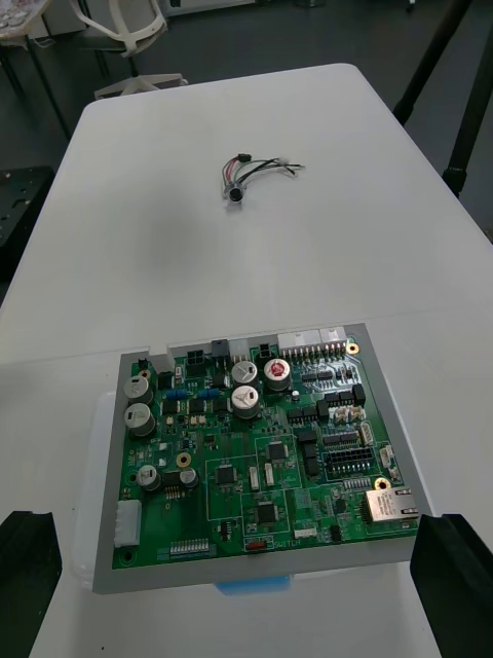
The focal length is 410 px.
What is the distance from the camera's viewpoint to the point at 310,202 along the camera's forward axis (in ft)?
2.196

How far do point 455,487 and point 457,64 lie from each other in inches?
133.11

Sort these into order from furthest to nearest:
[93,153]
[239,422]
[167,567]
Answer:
[93,153] → [239,422] → [167,567]

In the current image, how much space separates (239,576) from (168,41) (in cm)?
455.0

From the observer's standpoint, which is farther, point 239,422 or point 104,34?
point 104,34

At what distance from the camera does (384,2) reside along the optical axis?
374.5 cm

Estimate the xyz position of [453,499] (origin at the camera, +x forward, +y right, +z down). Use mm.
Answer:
(352, 187, 149)

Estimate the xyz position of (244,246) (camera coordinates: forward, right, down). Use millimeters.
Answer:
(614, 6, -127)

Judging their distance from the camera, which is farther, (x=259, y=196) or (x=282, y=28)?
(x=282, y=28)

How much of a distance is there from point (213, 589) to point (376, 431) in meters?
0.205

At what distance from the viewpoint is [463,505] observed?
1.143 feet

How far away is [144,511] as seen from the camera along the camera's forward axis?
243mm

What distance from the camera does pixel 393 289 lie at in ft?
1.717

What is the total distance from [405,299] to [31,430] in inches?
18.47

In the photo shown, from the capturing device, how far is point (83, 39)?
8.505 feet

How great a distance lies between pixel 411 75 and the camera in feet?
8.706

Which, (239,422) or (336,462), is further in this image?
(239,422)

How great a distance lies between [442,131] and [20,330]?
2462 mm

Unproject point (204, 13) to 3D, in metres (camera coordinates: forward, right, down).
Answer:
(4.221, -0.380, -3.346)

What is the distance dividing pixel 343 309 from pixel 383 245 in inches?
5.63

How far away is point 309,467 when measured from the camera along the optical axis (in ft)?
0.811

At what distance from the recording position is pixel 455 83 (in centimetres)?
258.4

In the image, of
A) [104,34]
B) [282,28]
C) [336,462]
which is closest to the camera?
[336,462]
